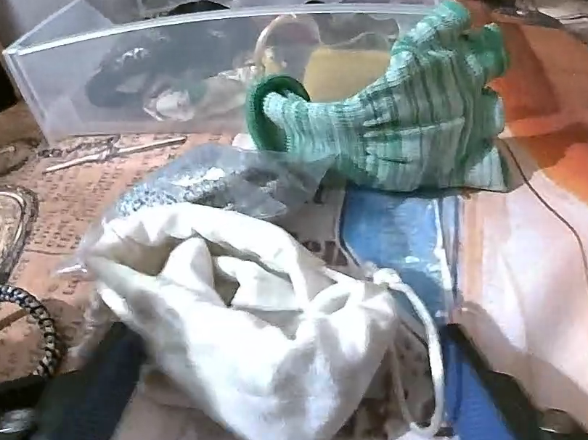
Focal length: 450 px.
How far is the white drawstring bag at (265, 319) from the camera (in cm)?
11.5
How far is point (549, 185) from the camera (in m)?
0.167
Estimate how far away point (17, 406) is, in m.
0.115
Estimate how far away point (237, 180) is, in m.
0.150
